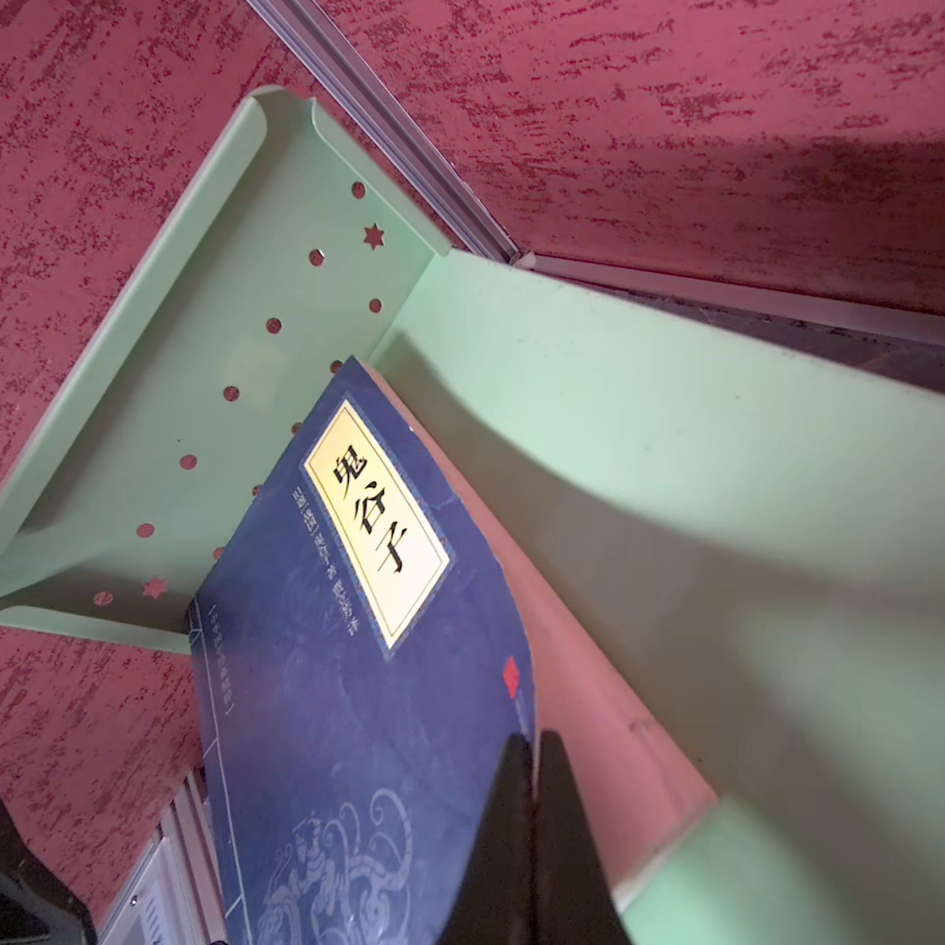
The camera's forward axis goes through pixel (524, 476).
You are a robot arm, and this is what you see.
Operator: What is the position of the navy book in centimetres, measured from the camera along the axes x right, y down, z forward?
Robot: (-4.9, 4.2, 15.5)
Operator: Please report the offset of the yellow title label from the fingertips as a signed x, y, z triple in centimetres along the camera axes x right, y down, z forward.
Robot: (-3.7, -2.7, 6.0)
